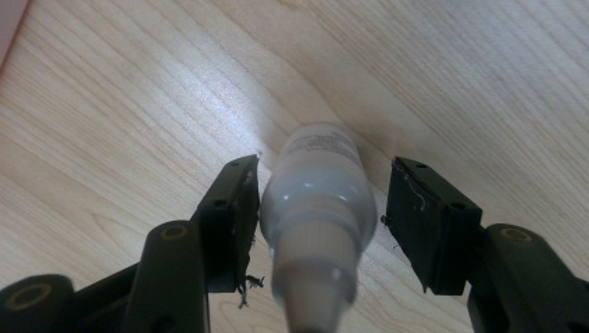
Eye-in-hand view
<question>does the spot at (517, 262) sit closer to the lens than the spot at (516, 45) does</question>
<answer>Yes</answer>
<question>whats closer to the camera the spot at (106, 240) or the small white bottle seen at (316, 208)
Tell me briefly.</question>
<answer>It's the small white bottle seen at (316, 208).</answer>
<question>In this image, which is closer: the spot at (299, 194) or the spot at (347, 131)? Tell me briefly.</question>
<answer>The spot at (299, 194) is nearer.</answer>
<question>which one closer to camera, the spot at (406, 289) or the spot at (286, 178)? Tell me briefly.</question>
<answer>That would be the spot at (286, 178).</answer>
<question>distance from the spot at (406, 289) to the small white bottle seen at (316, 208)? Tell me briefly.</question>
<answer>I get 4.0 inches.</answer>
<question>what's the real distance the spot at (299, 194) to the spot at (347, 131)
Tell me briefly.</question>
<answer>Around 2.2 inches, point to point.</answer>
